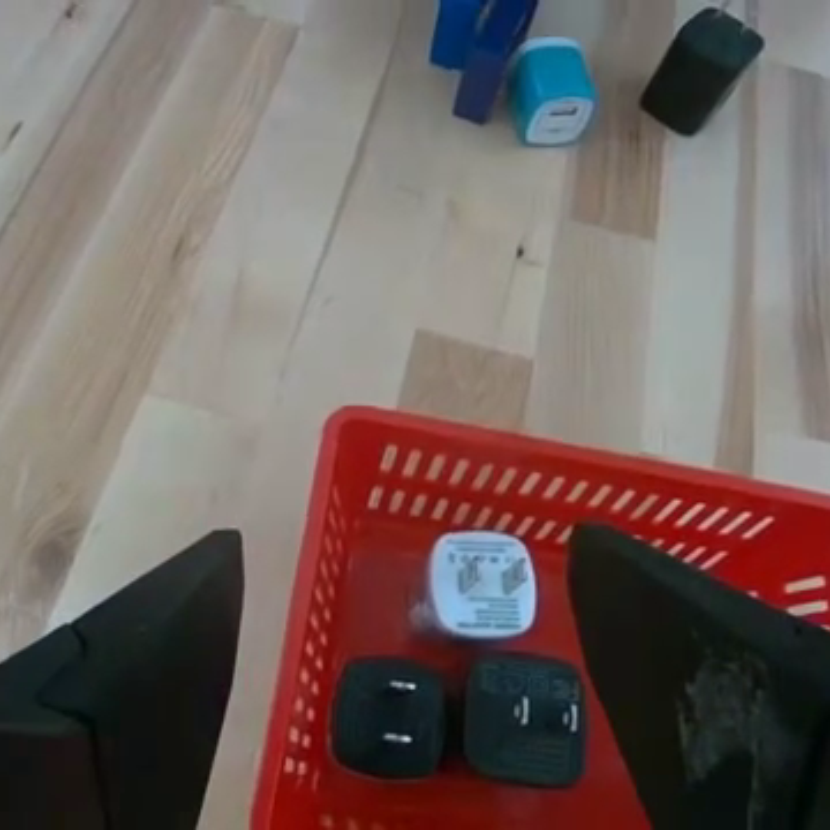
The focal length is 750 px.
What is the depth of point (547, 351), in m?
0.288
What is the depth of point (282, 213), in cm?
30.4
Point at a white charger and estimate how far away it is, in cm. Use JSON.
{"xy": [483, 572], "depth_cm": 21.0}
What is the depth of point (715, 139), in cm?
34.8
